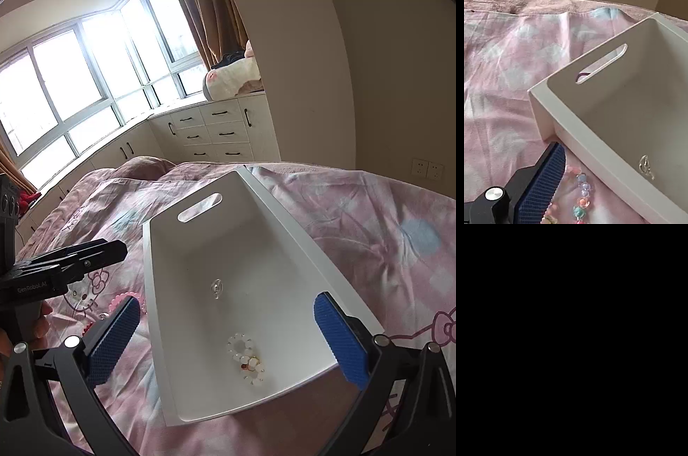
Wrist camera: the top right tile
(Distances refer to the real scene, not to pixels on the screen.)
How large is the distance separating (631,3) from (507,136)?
2.753 ft

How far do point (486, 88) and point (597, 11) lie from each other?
0.229m

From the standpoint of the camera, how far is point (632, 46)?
287 millimetres

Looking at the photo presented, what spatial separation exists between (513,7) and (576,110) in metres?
0.266

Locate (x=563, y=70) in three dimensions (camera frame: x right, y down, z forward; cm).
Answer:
(-1.2, -3.8, 23.1)

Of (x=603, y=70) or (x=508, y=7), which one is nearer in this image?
(x=603, y=70)

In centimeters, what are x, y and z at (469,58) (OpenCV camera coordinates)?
(-16.5, -7.3, 34.7)

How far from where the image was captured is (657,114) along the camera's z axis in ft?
1.048

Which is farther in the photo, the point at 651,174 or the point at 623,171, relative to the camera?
the point at 651,174

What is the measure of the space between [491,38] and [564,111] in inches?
9.58

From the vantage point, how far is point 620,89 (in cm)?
33.4

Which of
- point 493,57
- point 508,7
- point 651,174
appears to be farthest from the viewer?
point 508,7

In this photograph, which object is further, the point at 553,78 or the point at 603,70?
the point at 603,70

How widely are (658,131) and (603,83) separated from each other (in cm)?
9.3

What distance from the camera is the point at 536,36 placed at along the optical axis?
0.385m

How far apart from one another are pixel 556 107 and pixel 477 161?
0.131m

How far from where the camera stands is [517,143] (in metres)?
0.286

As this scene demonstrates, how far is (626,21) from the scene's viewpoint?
389 mm

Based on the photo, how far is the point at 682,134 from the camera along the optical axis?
301 mm

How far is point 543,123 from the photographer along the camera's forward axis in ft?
0.887

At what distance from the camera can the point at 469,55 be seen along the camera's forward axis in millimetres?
350

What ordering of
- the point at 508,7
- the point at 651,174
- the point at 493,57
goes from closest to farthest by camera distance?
the point at 651,174 < the point at 493,57 < the point at 508,7

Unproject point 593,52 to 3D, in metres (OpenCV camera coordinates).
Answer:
(0.016, -0.060, 0.245)
